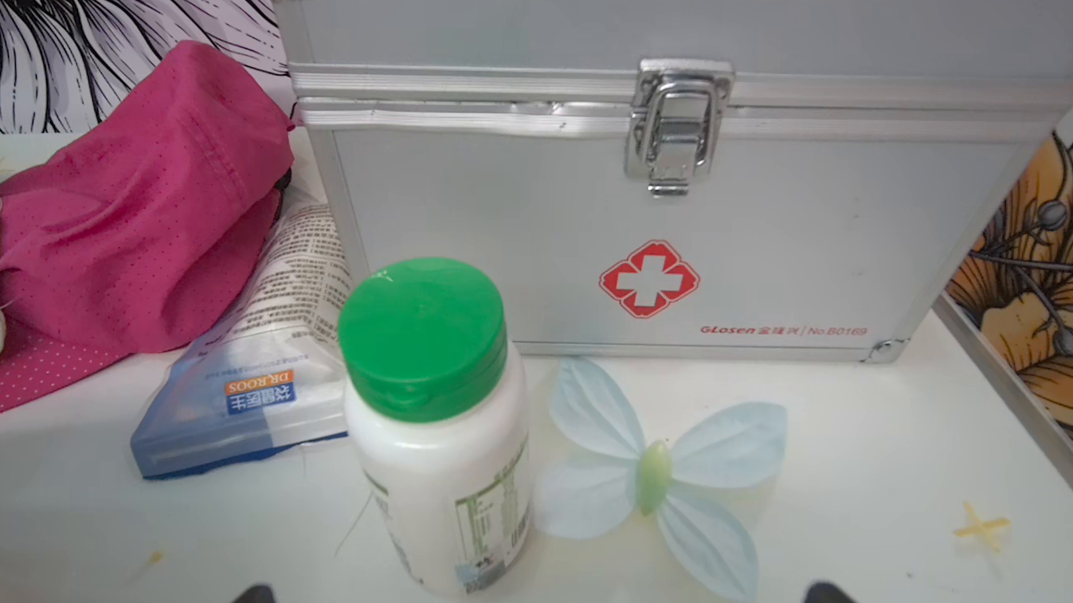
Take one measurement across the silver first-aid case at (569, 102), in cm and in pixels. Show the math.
Physical span ≈ 25.9 cm
Endpoints: (297, 93), (1063, 119)
Span in the image = √((1063 − 297)² + (119 − 93)²) = 766 px
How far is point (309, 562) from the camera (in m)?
0.19
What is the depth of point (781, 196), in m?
0.20
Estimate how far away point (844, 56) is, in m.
0.17
